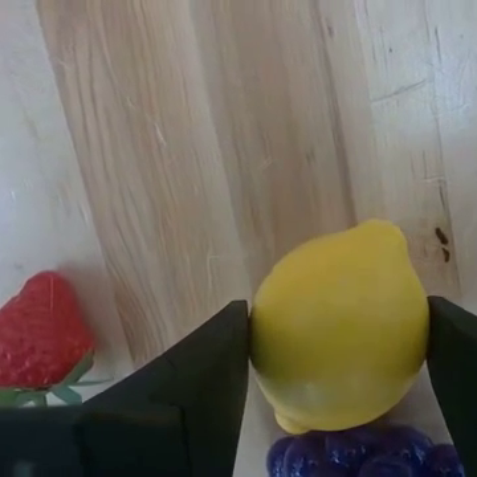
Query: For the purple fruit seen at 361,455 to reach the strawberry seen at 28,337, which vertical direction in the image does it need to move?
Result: up
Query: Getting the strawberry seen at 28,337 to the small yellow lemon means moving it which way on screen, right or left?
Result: right
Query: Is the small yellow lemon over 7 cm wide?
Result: no
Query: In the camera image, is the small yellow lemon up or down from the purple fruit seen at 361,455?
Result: up
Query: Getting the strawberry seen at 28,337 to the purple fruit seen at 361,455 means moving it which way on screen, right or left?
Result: right
